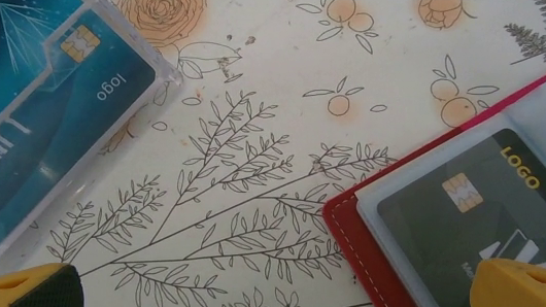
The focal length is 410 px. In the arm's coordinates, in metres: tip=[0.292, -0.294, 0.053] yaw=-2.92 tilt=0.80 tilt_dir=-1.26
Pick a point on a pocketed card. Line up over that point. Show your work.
Pocketed card: at (487, 202)
Where the gripper would land: (288, 281)
Error right in the picture ≈ 0.064 m
Error up in the picture ≈ 0.022 m
Picture right, in the arm's axes = (cos(yaw), sin(yaw)) = (cos(-2.92), sin(-2.92)) = (-0.976, -0.220)
Picture up, in the arm's axes = (-sin(yaw), cos(yaw)) = (0.220, -0.976)
Move = error right × picture right + error up × picture up = 0.064 × (-0.976, -0.220) + 0.022 × (0.220, -0.976) = (-0.058, -0.036) m
New position = tip + move = (0.292, -0.294) + (-0.058, -0.036) = (0.234, -0.330) m
Distance to move = √((-0.058)² + (-0.036)²) = 0.068 m
Lined up already (within 0.02 m)? 0.068 ≥ 0.02, so no
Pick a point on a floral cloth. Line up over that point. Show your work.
Floral cloth: at (338, 22)
Where the gripper would land: (288, 281)
Error right in the picture ≈ 0.023 m
Error up in the picture ≈ 0.098 m
Picture right, in the arm's axes = (cos(yaw), sin(yaw)) = (cos(-2.92), sin(-2.92)) = (-0.976, -0.220)
Picture up, in the arm's axes = (-sin(yaw), cos(yaw)) = (0.220, -0.976)
Move = error right × picture right + error up × picture up = 0.023 × (-0.976, -0.220) + 0.098 × (0.220, -0.976) = (-0.001, -0.101) m
New position = tip + move = (0.292, -0.294) + (-0.001, -0.101) = (0.291, -0.395) m
Distance to move = √((-0.001)² + (-0.101)²) = 0.101 m
Lined up already (within 0.02 m)? 0.101 ≥ 0.02, so no
